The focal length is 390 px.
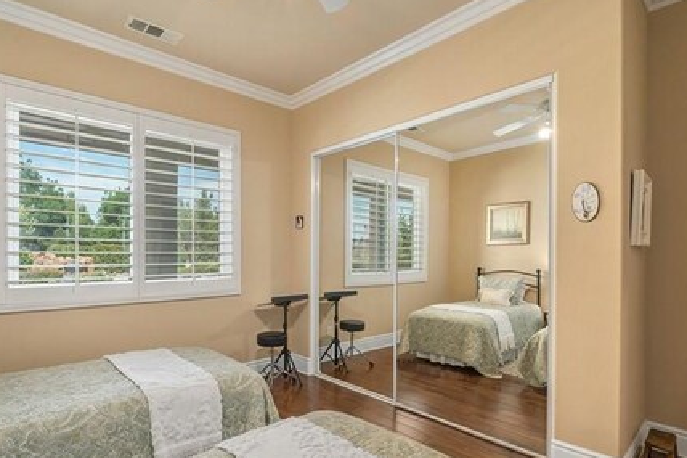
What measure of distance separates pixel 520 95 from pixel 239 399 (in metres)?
2.64

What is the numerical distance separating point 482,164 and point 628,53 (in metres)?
1.04

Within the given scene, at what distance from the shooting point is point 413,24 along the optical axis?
3.11m

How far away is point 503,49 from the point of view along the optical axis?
2.77m

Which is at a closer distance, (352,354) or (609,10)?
(609,10)

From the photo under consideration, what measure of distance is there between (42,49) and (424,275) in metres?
3.45

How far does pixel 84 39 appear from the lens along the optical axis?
3.07 m

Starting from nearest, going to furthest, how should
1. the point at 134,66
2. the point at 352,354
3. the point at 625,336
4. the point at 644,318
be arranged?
the point at 625,336 → the point at 644,318 → the point at 134,66 → the point at 352,354

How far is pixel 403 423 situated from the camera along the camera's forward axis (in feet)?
9.74

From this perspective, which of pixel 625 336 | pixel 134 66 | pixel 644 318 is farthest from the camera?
pixel 134 66

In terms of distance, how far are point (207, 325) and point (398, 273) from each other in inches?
73.6

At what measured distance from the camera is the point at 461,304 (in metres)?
3.20

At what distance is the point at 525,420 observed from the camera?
105 inches

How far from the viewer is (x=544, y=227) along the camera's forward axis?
2.61 m

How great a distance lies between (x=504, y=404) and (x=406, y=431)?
75cm

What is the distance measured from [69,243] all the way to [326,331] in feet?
8.14

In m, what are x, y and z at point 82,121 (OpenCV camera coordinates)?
(-2.04, -0.82, 3.03)

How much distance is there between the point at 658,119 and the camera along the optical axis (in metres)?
2.76

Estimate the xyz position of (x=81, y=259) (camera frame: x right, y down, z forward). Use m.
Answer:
(-2.03, 0.25, 2.92)

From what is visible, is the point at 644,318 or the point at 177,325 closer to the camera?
the point at 644,318

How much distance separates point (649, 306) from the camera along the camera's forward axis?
8.97ft

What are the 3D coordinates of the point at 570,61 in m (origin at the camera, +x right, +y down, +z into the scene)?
(1.33, -0.96, 2.46)

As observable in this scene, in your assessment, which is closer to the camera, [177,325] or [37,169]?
[37,169]
